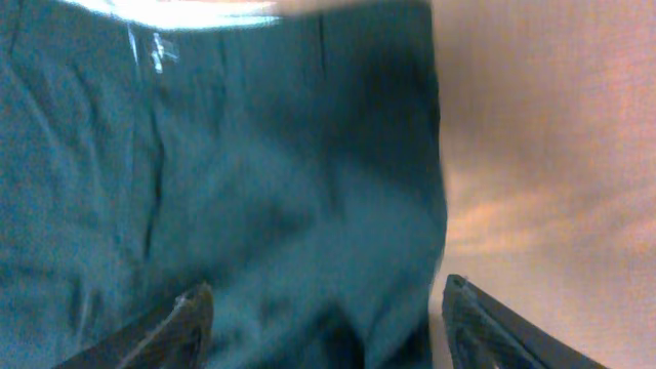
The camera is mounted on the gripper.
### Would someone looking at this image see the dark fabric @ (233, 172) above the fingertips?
yes

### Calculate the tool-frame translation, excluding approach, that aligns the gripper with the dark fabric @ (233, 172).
left: 6.6 cm, down: 2.1 cm

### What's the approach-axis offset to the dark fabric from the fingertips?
about 14.7 cm

